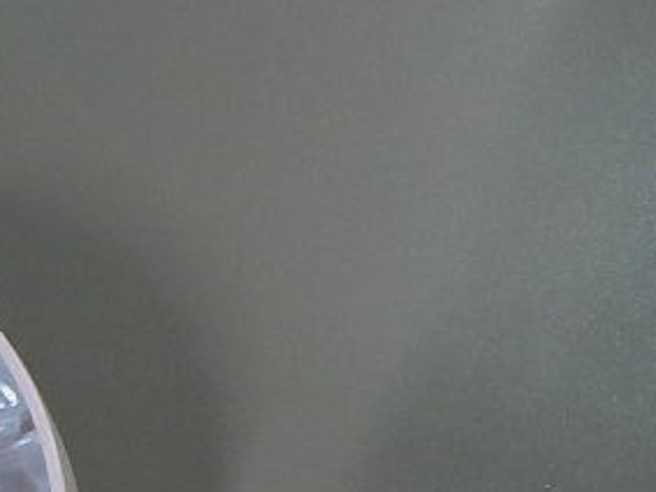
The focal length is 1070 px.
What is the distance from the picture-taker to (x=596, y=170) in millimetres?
388

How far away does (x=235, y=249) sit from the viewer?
0.392 meters

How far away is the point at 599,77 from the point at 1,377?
240 mm

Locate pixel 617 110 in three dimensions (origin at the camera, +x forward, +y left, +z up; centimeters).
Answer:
(39.6, -10.8, 5.0)

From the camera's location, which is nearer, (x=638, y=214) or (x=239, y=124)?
(x=638, y=214)

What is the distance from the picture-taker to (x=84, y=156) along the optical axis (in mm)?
413

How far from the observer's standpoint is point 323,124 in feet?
1.335

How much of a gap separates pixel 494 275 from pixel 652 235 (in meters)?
0.058

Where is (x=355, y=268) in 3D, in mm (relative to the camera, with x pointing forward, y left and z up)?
(384, -10, -8)

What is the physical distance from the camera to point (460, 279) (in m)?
0.379

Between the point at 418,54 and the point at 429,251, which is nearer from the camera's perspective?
the point at 429,251

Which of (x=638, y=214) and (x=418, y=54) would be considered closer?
(x=638, y=214)

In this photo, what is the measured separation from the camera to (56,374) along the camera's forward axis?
382 mm

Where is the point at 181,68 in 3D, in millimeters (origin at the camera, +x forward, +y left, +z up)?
(422, 56, 69)

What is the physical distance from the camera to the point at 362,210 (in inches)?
15.45

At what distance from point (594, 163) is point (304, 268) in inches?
4.42

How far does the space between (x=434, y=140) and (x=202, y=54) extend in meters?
0.098

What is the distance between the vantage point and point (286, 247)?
39.0cm

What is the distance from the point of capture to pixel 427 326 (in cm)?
37.3

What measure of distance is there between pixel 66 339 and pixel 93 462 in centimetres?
4.6

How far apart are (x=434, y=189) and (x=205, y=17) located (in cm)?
11.7
